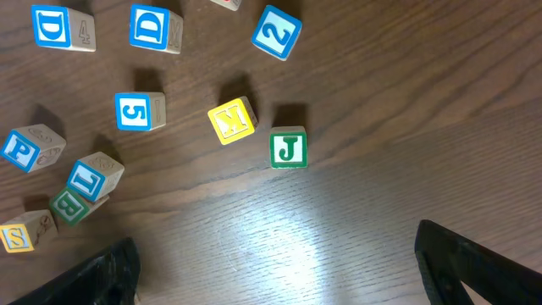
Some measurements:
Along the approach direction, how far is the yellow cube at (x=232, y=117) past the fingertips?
About 13.9cm, forward only.

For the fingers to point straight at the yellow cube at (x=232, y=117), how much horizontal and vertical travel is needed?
Needs 3.0cm to the left and 0.5cm up to point at the yellow cube at (x=232, y=117).

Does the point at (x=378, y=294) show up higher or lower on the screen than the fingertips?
In the photo, the point at (x=378, y=294) appears lower than the fingertips.

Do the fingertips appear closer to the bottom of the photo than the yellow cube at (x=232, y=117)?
Yes.

